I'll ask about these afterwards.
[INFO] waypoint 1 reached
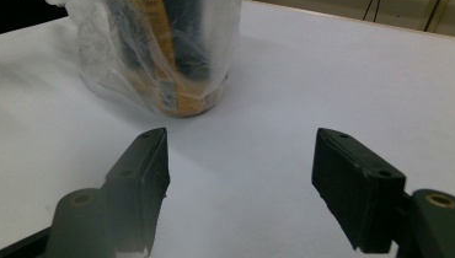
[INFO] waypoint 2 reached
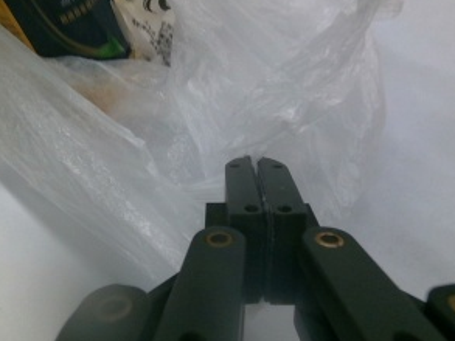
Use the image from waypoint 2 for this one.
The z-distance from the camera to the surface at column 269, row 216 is 81 mm.
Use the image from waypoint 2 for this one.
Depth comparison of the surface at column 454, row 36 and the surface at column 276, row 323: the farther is the surface at column 454, row 36.
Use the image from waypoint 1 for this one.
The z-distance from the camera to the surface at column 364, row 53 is 342 mm.
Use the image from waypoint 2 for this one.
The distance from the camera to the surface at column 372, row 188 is 147 mm.
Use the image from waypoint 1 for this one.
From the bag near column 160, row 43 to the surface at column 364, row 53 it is 263 mm.
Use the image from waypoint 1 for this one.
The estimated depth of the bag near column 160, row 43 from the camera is 211 mm.
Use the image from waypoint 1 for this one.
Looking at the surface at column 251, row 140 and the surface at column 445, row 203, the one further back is the surface at column 251, row 140.
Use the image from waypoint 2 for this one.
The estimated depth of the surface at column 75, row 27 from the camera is 132 mm.
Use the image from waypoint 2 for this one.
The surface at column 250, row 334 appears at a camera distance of 125 mm.
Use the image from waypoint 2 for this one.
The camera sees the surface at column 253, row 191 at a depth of 89 mm.
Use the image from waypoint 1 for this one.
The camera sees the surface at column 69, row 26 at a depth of 490 mm.
